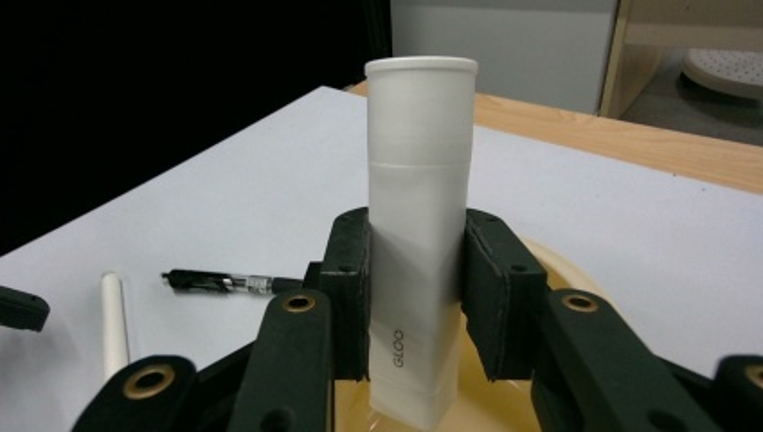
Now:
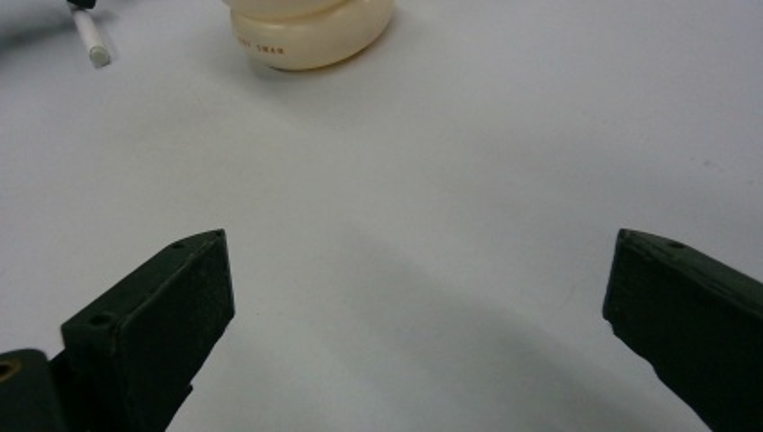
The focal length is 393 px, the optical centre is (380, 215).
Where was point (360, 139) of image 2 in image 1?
out of view
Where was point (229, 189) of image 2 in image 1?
out of view
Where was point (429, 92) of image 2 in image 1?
out of view
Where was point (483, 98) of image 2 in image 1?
out of view
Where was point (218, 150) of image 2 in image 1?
out of view
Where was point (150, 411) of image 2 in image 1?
on the gripper
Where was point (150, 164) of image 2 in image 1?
out of view
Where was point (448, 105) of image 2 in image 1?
out of view
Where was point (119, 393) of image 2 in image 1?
on the gripper
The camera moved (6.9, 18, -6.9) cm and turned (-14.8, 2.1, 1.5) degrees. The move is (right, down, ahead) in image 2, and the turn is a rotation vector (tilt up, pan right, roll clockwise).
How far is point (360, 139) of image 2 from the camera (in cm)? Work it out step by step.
Same point in image 1: out of view, so can't triangulate
Depth ≈ 19.5 cm
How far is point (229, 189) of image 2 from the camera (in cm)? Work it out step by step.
Same point in image 1: out of view, so can't triangulate
Depth ≈ 19.0 cm
